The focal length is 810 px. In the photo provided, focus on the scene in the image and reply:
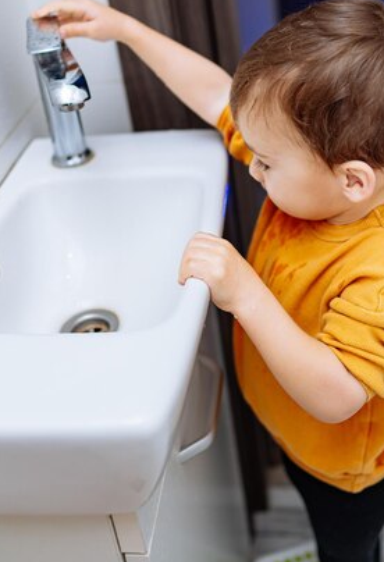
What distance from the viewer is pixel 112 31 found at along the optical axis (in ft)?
3.19

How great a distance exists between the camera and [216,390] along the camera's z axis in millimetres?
1040

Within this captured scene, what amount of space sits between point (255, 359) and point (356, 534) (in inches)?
10.9

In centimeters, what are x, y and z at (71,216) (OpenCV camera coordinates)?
(-15, -8, 102)

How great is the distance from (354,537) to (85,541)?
0.44 m

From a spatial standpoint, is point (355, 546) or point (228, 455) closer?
point (355, 546)

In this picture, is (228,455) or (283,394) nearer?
(283,394)

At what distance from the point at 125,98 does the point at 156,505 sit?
1.88 ft

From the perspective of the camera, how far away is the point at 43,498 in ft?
2.24

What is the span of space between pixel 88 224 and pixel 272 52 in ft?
1.25

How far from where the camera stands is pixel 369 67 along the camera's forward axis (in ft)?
2.28

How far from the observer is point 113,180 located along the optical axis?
997 mm

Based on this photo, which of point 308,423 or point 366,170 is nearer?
point 366,170

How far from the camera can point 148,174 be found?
993mm

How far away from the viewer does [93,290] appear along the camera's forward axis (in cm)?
100

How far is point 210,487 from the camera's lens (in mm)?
1084

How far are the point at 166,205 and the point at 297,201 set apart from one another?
0.84 ft

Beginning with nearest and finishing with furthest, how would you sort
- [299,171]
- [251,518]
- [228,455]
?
1. [299,171]
2. [228,455]
3. [251,518]

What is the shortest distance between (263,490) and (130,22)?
0.95 metres

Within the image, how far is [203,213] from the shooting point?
2.90 feet

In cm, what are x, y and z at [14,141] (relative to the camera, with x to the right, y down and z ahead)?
(-23, -18, 104)

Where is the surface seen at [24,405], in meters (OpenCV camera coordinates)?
(-0.13, 0.10, 0.66)

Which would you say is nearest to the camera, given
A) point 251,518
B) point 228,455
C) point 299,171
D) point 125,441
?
point 125,441
